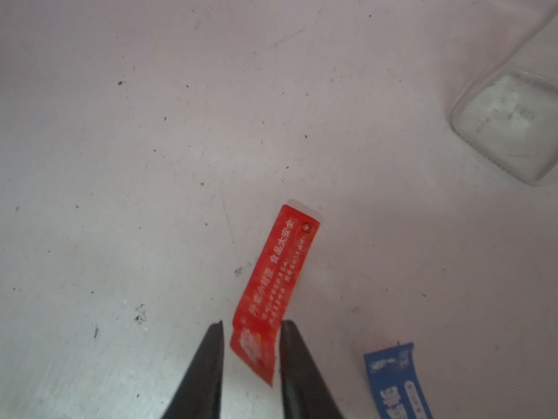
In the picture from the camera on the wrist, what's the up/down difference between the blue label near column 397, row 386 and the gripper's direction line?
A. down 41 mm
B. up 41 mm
A.
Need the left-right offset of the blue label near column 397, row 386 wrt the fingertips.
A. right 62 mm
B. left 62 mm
A.
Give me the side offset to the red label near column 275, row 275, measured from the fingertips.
right 10 mm
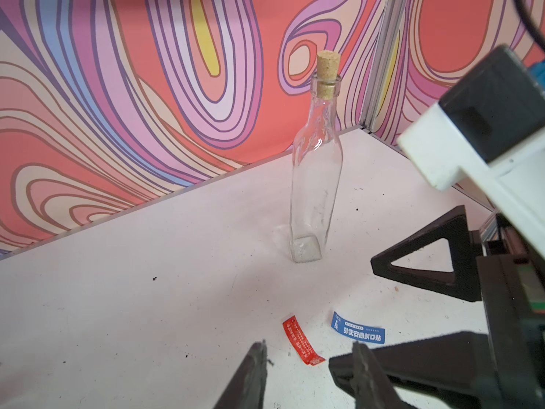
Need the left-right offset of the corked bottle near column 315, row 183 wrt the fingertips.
right 11 mm
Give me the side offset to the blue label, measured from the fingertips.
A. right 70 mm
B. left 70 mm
A.
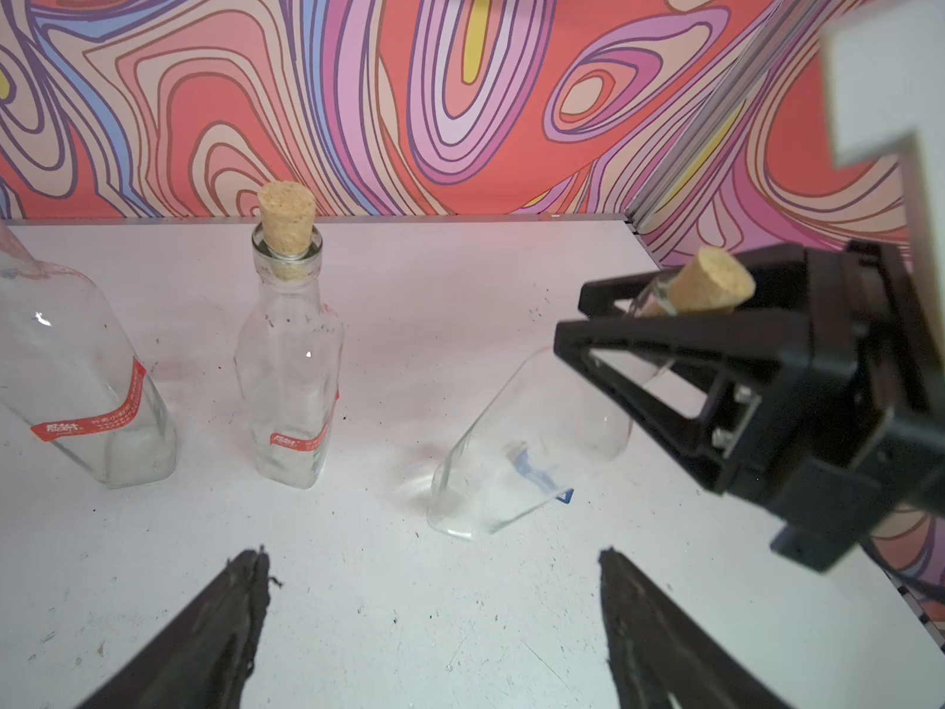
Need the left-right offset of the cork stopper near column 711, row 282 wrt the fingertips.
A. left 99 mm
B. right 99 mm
B.
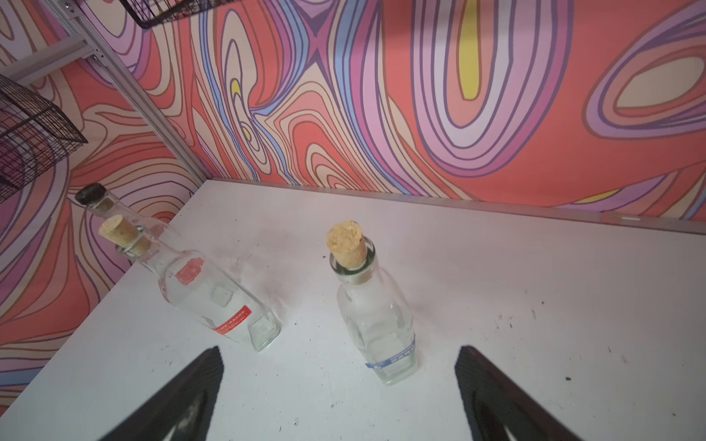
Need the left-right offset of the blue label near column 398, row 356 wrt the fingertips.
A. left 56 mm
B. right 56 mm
B.
